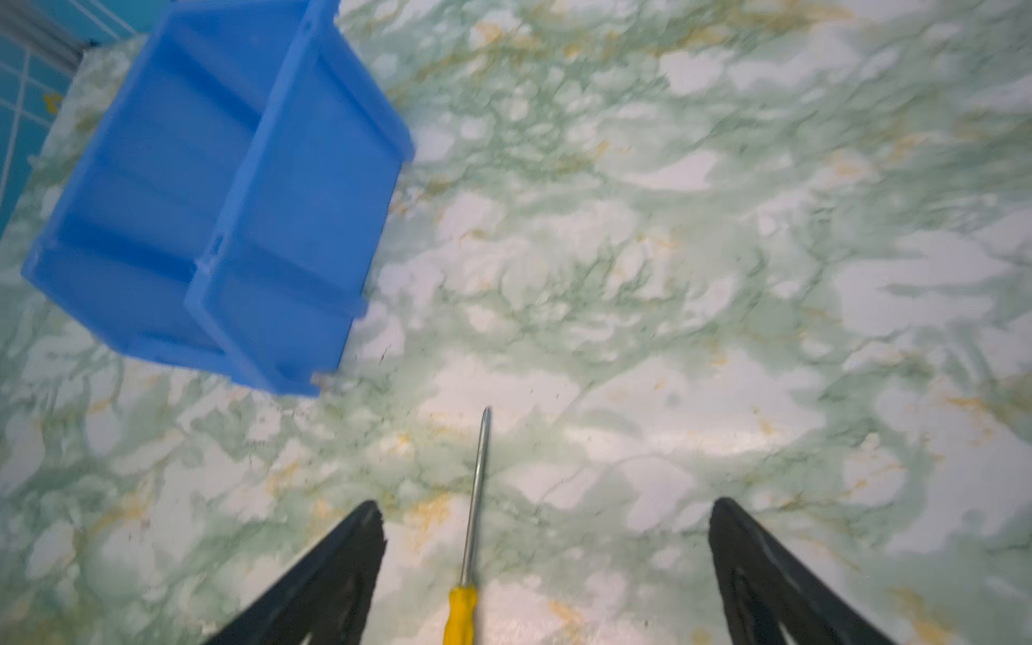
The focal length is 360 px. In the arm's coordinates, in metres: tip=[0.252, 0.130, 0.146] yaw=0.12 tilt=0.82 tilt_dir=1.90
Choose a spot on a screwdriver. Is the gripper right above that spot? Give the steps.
Screwdriver: at (464, 594)
Where the gripper would land: (578, 475)
Offset right in the image ~ -0.069 m
Offset up in the image ~ -0.060 m
Image right, in the arm's axes = (cos(yaw), sin(yaw)) = (cos(0.12), sin(0.12)) = (0.993, 0.120)
Image up, in the arm's axes = (-sin(yaw), cos(yaw)) = (-0.120, 0.993)
Move = offset right * image right + offset up * image up = -0.069 * (0.993, 0.120) + (-0.060) * (-0.120, 0.993) = (-0.061, -0.068) m
Target = tip + move = (0.252, 0.130) + (-0.061, -0.068) = (0.191, 0.062) m
Length of the move = sqrt((-0.061)**2 + (-0.068)**2) = 0.091 m
Lined up (within 0.02 m)? 0.091 >= 0.02, so no
